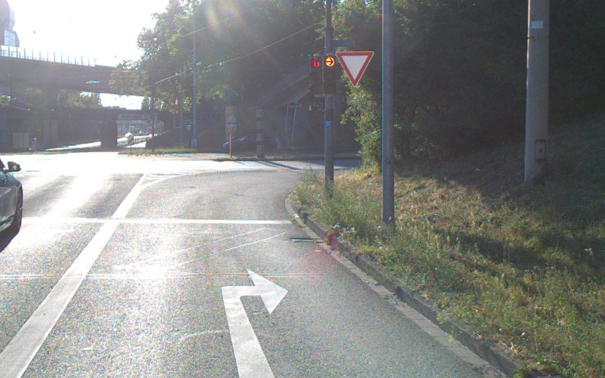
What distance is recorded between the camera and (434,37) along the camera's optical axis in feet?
63.0

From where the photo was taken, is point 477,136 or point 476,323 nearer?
point 476,323

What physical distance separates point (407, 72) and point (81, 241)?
33.6 feet

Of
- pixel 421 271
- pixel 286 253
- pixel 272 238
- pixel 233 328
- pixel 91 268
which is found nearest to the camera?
pixel 233 328

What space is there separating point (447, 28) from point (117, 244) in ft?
32.2

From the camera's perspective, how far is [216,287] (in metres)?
8.39

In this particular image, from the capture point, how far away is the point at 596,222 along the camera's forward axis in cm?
1010

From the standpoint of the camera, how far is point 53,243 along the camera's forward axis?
11.5 meters

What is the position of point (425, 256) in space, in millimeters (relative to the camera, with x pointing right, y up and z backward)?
(1324, -692, -8941)

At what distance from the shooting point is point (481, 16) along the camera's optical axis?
18.2 m

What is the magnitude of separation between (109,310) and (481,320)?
10.5 feet

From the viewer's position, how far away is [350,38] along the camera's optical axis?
69.9 ft

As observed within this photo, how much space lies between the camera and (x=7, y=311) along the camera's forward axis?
23.3ft

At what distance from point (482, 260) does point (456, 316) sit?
3.22 metres

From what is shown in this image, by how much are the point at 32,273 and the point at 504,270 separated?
511 cm

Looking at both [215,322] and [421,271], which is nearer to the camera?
[215,322]

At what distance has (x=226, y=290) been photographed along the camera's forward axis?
8296 mm

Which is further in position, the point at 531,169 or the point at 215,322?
the point at 531,169

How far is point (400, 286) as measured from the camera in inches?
326

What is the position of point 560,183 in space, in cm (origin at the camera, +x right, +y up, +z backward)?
(391, 8, -1264)

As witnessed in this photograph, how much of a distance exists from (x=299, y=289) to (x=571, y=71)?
11.2 meters

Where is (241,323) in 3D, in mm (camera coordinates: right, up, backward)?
(-513, -1068, -6888)

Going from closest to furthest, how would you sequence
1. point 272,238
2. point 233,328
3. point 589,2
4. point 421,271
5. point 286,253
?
point 233,328 → point 421,271 → point 286,253 → point 272,238 → point 589,2
